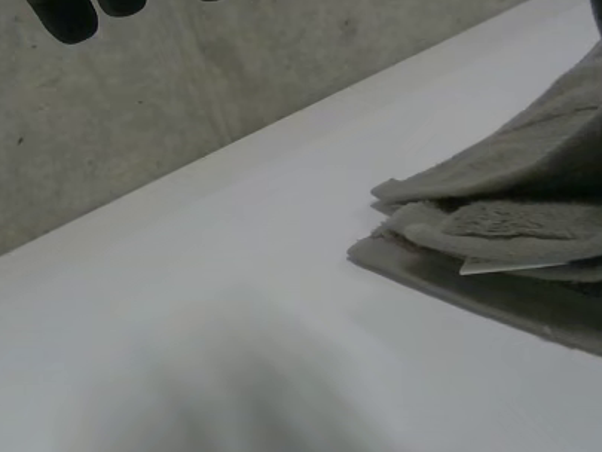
Input: Tell me the distance from the camera to pixel [226, 128].
A) 429 millimetres
B) 697 millimetres
Output: B
Input: How much further away from here is pixel [375, 66] than pixel [88, 323]?
A) 4267 millimetres
B) 1943 millimetres
C) 403 millimetres
D) 884 millimetres
Output: C
Input: Quick check: how far is pixel [375, 66] from pixel [266, 155]?
A) 149 millimetres
B) 81 millimetres
C) 274 millimetres
D) 504 millimetres
Output: C
Input: what is distance between pixel [226, 128] and pixel [88, 323]
A) 370 millimetres
B) 78 millimetres
C) 36 millimetres
D) 170 millimetres
Output: A
Input: camera to pixel [290, 257] longer than camera to pixel [266, 155]?
A) Yes
B) No
Output: B
Input: I'd like the distance from the camera to pixel [213, 5].
A) 660 millimetres
B) 1229 millimetres
Output: A
Input: Find the real distance, not the image one, between pixel [213, 5] and pixel [18, 359].
A) 454 millimetres
B) 256 millimetres
Output: A
Input: Tell me the distance from the viewpoint to pixel [18, 359].
A) 184 millimetres
B) 365 millimetres
Output: B
